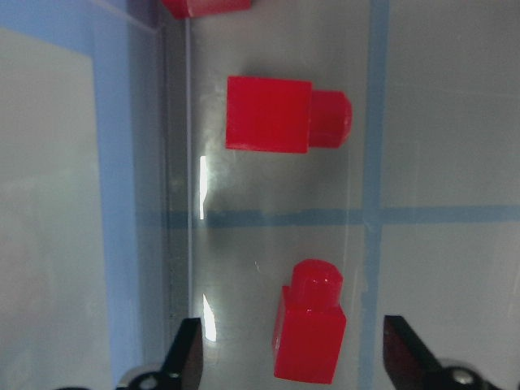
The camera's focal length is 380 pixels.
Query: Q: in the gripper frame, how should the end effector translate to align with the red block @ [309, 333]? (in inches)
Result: Right: 0.5 inches, down: 0.7 inches.
